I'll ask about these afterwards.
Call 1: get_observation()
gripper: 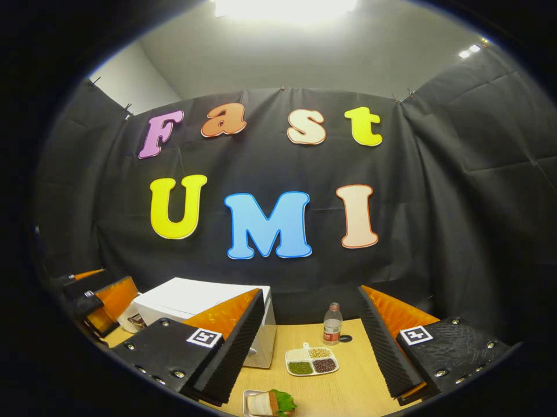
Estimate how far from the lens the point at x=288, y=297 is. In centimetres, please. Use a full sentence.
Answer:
The point at x=288, y=297 has a depth from the camera of 69.9 cm.
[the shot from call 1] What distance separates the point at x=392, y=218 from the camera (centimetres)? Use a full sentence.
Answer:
Seen from the camera, the point at x=392, y=218 lies at a depth of 71.5 cm.
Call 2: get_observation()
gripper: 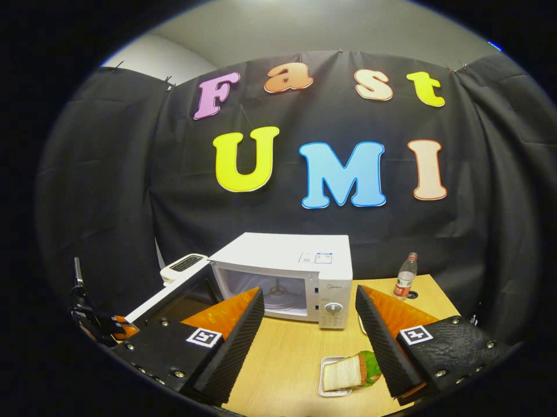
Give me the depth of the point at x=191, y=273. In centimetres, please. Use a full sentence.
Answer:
In camera coordinates, the point at x=191, y=273 has a depth of 42.4 cm.
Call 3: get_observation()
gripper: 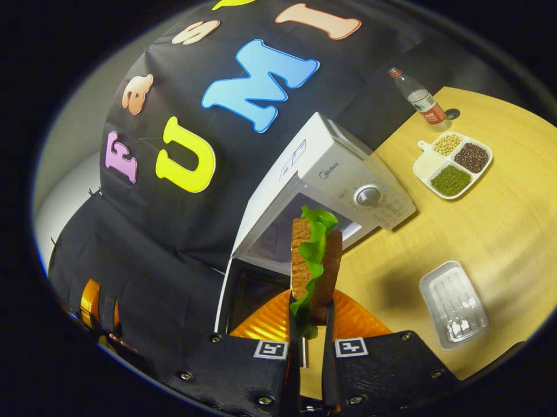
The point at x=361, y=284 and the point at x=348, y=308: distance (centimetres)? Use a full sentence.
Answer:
The segment joining the point at x=361, y=284 and the point at x=348, y=308 has a length of 30.9 cm.
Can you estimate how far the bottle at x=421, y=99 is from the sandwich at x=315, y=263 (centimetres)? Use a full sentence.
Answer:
The actual distance between the sandwich at x=315, y=263 and the bottle at x=421, y=99 is close to 46.7 cm.
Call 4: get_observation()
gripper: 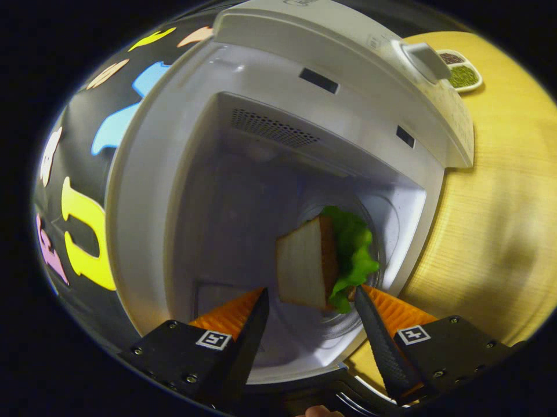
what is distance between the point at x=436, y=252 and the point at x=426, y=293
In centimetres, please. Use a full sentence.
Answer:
The straight-line distance between the point at x=436, y=252 and the point at x=426, y=293 is 5.2 cm.
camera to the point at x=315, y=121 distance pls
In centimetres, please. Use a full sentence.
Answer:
The point at x=315, y=121 has a depth from the camera of 7.8 cm.
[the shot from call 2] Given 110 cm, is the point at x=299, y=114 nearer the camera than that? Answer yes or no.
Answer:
Yes.
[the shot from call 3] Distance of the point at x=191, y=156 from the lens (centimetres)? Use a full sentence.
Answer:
By my estimate, the point at x=191, y=156 is 63.8 cm from the camera.
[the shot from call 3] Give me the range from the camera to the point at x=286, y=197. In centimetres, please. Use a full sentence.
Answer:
In camera coordinates, the point at x=286, y=197 has a depth of 32.2 cm.
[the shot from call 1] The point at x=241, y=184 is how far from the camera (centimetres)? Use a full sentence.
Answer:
The camera's distance to the point at x=241, y=184 comes out to 75.3 cm.
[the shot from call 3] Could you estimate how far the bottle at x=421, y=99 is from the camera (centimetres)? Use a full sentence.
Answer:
The camera is separated from the bottle at x=421, y=99 by 25.7 cm.
